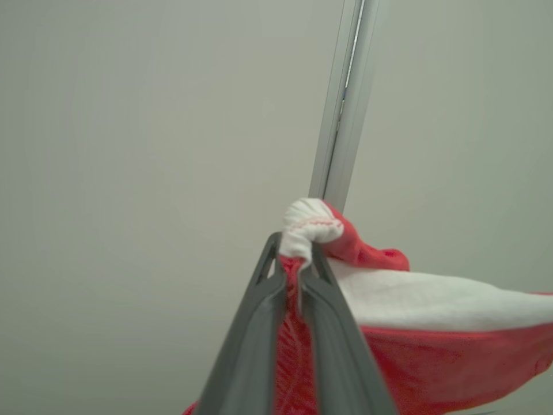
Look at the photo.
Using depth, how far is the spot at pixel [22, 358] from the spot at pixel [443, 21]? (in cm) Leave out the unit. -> 88.2
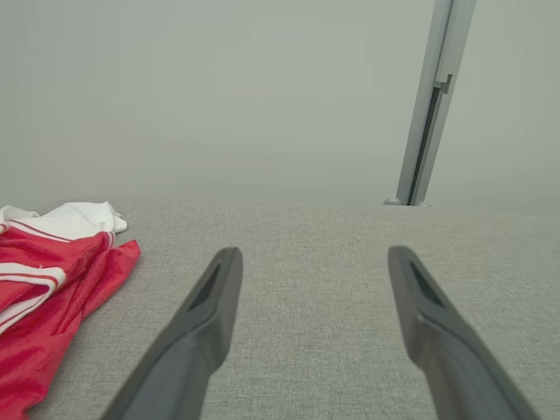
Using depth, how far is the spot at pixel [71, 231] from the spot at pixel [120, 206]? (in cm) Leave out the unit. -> 13.3
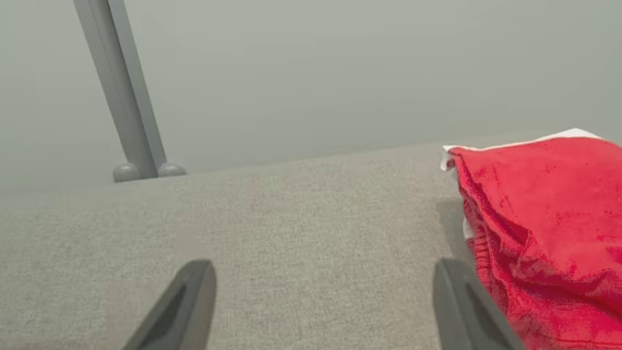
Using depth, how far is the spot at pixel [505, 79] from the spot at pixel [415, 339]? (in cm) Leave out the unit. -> 56.3
